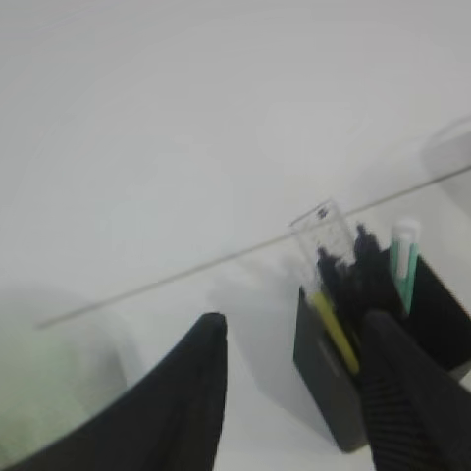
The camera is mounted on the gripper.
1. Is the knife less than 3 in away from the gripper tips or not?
nope
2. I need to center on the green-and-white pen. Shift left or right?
right
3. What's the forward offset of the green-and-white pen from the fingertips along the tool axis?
around 5.6 in
